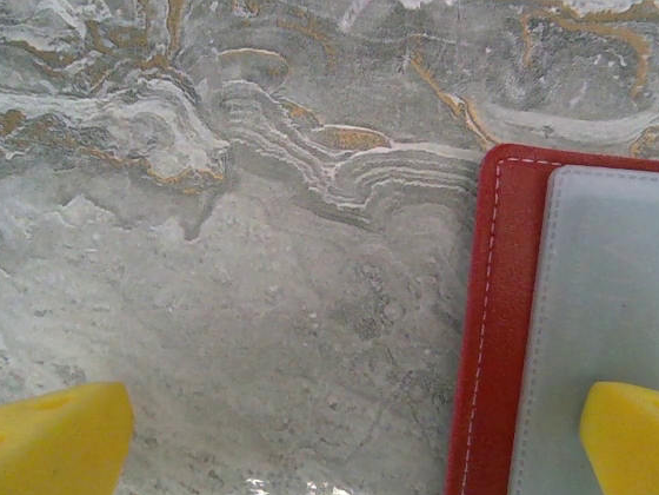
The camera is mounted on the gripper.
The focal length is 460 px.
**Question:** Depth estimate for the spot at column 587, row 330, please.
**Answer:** 9.3 cm.

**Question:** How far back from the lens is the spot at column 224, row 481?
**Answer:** 10.7 cm.

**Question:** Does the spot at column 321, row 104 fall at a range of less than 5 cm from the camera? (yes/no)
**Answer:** No.

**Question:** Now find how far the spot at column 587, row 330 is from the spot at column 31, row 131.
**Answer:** 13.3 cm.

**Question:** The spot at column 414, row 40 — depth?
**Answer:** 10.1 cm.

